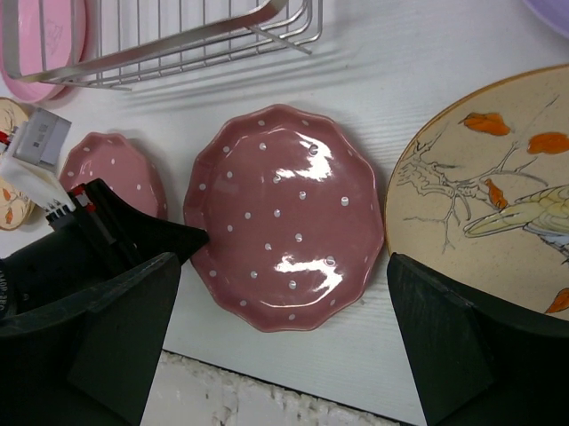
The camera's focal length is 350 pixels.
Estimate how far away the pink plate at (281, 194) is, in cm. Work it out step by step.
Physical span: about 19.3 cm
Edges: (264, 109), (301, 329)
Apparent span = sqrt((301 - 264)^2 + (329 - 109)^2) = 223 px
Distance from the camera = focal length * physical span / apparent span = 350 * 19.3 / 223 = 30.3 cm
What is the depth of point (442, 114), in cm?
23.4
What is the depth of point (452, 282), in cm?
10.4
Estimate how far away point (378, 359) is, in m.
0.28
